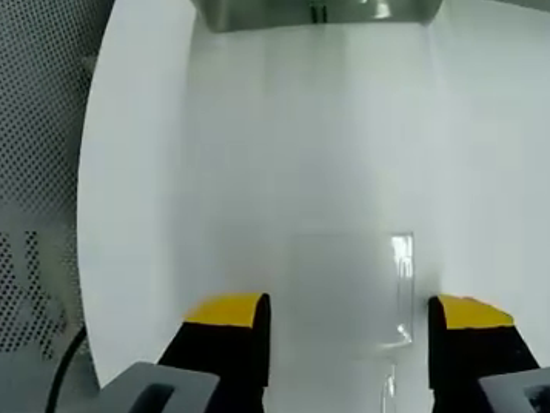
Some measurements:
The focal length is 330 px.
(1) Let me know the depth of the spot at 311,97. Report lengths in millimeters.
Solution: 132
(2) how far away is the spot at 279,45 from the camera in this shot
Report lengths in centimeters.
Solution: 13.7
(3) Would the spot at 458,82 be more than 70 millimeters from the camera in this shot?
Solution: Yep
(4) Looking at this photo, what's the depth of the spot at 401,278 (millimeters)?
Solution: 120
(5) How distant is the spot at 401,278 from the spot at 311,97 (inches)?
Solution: 3.3
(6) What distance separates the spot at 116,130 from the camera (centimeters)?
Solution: 15.3
